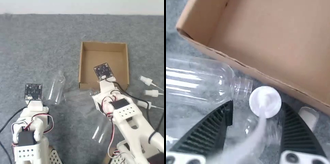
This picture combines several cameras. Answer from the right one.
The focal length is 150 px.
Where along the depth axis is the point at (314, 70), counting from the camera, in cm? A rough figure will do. 16
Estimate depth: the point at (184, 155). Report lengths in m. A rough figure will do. 0.07
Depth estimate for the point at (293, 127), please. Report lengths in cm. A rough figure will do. 10
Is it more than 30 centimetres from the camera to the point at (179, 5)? Nope
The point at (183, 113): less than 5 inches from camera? Nope
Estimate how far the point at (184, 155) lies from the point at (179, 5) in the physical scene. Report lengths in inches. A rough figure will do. 6
